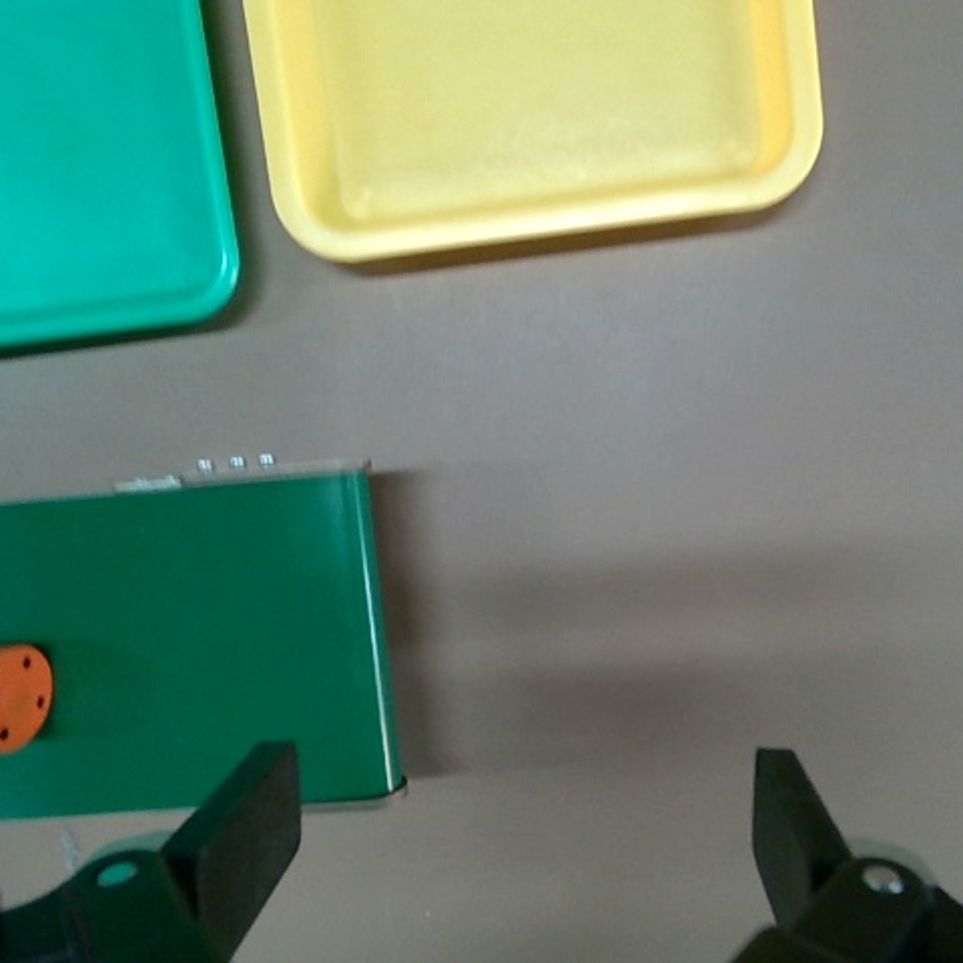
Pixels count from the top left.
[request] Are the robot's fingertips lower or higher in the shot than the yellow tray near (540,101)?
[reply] lower
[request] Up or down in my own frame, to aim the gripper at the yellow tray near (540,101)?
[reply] up
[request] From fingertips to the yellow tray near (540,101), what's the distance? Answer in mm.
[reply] 340
